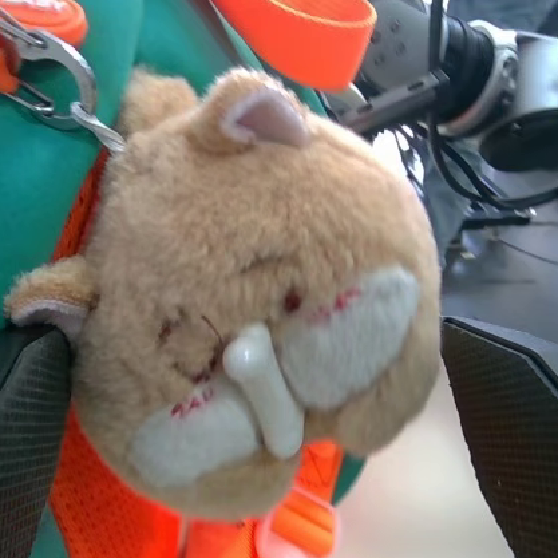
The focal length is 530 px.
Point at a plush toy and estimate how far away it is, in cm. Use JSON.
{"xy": [246, 307], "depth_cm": 8.5}
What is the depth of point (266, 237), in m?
0.084
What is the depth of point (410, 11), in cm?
26.3
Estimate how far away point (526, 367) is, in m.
0.075
